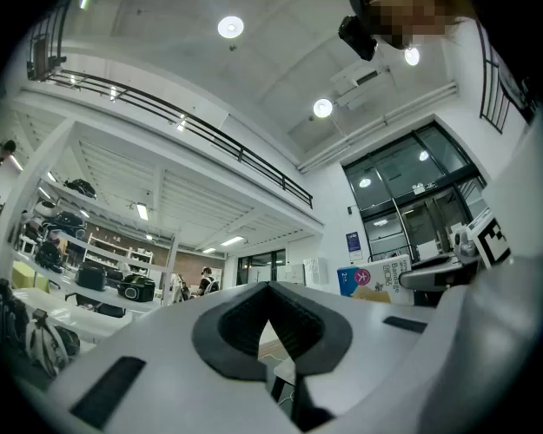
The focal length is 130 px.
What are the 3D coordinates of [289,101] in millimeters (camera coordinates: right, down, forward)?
(536, -3279, 3022)

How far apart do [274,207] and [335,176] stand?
2.555 metres

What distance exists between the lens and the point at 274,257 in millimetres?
4765

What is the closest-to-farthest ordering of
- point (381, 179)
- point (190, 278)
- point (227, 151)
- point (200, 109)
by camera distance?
point (227, 151), point (381, 179), point (200, 109), point (190, 278)

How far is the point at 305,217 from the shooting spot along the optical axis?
2879mm

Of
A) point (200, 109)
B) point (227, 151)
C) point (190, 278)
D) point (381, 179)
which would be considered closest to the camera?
point (227, 151)

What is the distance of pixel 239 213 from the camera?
2864 mm

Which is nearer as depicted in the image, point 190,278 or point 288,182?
point 288,182

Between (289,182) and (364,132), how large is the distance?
2.640 meters

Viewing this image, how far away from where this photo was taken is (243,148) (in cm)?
240.8

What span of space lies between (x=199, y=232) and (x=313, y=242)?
3.431 m

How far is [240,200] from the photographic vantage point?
1934mm

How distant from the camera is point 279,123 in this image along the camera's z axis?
3.623 m

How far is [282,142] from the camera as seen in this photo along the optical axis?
3978mm

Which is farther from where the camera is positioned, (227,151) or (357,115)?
(357,115)

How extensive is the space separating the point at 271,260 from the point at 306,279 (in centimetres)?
209.1

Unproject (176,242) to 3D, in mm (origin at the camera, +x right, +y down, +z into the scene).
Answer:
(-923, 249, 1098)

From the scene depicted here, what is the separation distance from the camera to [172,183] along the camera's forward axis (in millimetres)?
1848

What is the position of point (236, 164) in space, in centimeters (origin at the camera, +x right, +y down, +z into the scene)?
(-50.1, -76.5, 179.1)

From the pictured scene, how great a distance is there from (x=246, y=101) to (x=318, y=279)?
4971 mm

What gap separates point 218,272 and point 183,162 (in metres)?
5.973

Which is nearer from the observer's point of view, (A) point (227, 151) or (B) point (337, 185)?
(A) point (227, 151)

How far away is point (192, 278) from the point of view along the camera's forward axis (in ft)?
16.325
